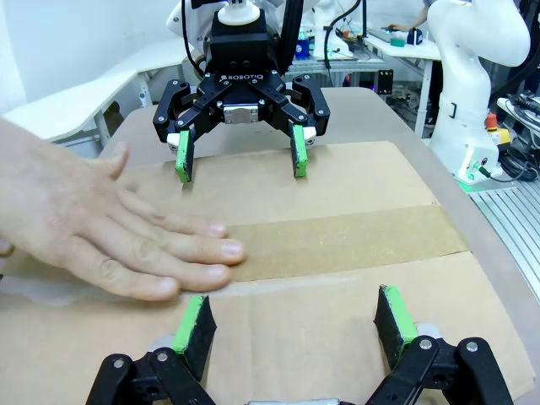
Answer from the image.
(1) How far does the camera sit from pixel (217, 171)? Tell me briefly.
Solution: Roughly 259 mm.
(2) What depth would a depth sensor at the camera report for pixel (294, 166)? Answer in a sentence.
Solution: It's roughly 239 mm from the lens.
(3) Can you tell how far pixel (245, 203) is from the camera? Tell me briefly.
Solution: Somewhere near 224 mm.
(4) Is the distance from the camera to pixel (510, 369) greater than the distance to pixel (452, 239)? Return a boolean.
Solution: false
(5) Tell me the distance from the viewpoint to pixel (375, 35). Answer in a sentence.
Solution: Its depth is about 1727 mm.
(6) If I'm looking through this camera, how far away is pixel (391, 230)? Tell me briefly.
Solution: 191 mm from the camera.
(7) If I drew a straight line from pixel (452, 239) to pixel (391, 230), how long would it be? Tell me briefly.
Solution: ~42 mm
